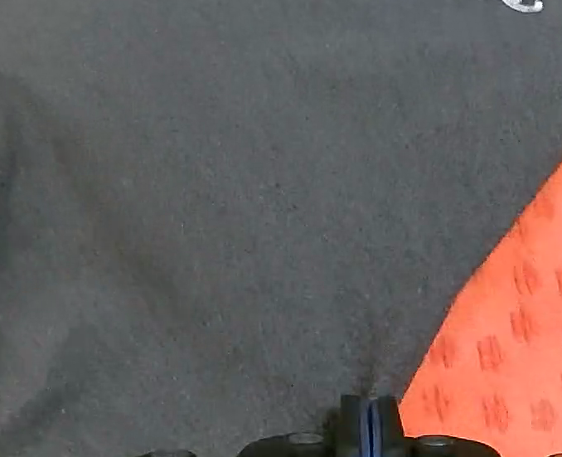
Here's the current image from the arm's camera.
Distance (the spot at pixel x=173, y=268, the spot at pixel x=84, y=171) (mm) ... 48
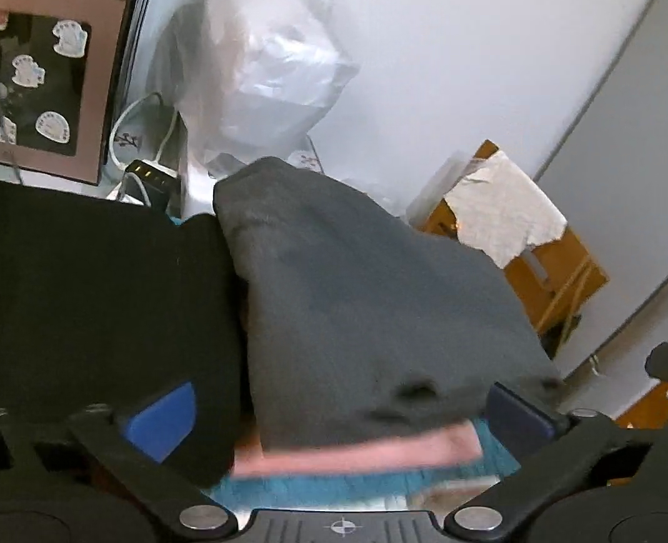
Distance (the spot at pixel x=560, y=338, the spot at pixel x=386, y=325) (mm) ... 677
